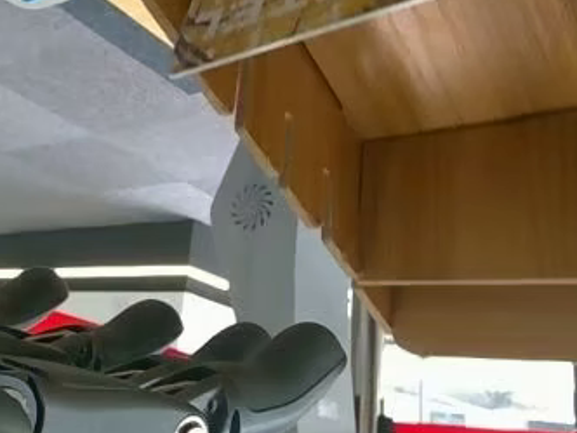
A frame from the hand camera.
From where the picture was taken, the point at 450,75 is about 241 mm away.
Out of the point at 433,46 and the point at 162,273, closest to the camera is the point at 433,46.
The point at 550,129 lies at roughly 242 mm from the camera.
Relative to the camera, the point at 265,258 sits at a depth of 1330 mm.
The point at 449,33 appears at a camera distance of 228 mm.
